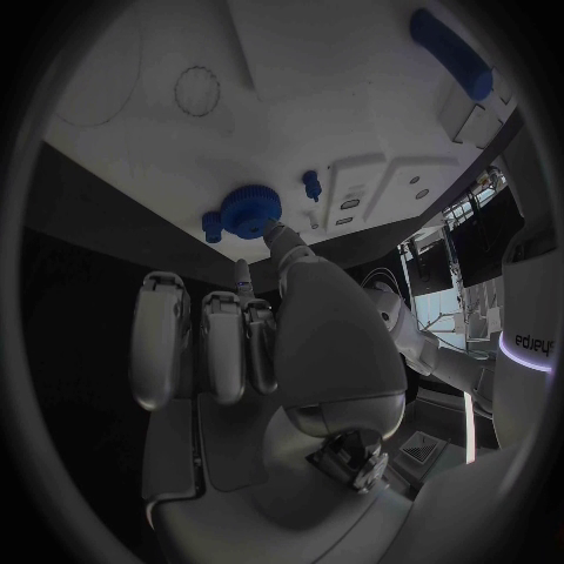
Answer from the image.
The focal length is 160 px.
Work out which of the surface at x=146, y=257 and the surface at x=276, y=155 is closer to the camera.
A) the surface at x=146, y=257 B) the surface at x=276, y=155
B
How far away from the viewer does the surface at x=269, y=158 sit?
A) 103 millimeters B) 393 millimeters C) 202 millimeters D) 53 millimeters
A
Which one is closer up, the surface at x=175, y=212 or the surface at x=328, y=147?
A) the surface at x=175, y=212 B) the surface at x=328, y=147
B
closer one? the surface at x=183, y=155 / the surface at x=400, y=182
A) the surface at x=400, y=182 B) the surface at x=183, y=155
B
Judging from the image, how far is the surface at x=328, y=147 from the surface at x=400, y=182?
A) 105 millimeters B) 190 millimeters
A
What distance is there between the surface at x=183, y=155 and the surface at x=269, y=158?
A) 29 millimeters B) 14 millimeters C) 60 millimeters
C
